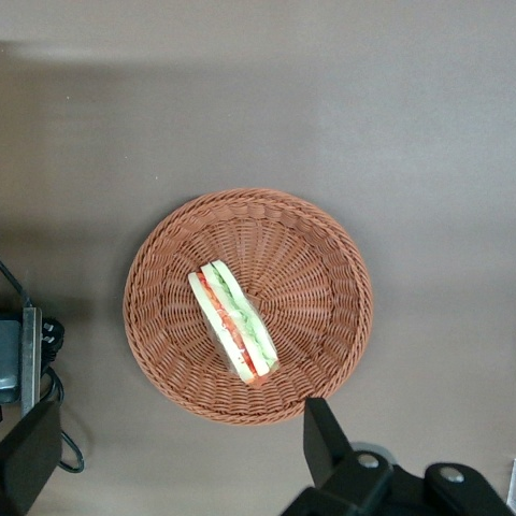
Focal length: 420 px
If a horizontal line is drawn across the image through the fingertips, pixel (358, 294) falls above it.
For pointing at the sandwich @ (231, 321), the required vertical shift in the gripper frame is down.
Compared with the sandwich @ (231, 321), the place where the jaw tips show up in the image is lower.
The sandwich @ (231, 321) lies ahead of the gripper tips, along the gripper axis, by 29 centimetres.
